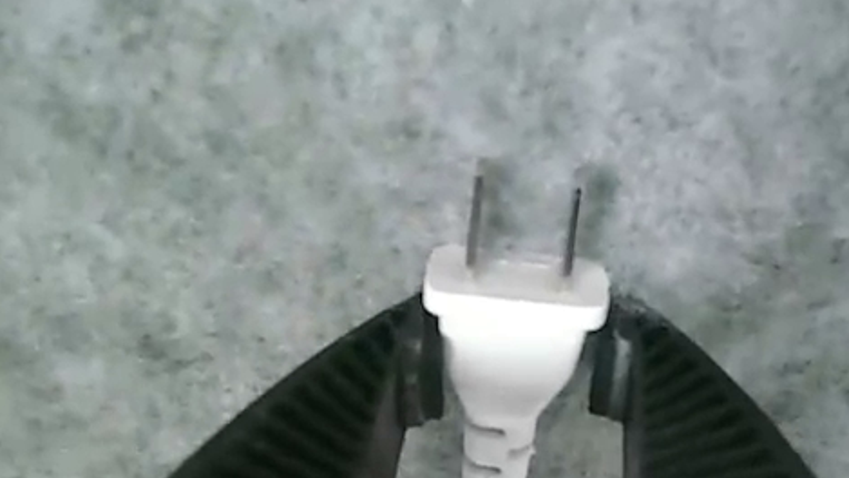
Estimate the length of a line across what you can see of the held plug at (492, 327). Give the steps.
Physical size ≈ 2.4 cm
Edge pixels: (424, 295), (575, 368)
Size in pixels = √((575 − 424)² + (368 − 295)²) = 168 px
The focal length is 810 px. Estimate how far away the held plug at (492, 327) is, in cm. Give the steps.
Depth = focal length × physical size ÷ size in pixels = 810 × 2.4 ÷ 168 = 11.6 cm
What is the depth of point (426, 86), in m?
0.11
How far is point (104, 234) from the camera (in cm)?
11.6
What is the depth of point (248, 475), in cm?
8.8
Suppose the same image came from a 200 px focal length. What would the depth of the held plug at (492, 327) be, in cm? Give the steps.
Depth = focal length × physical size ÷ size in pixels = 200 × 2.4 ÷ 168 = 2.9 cm
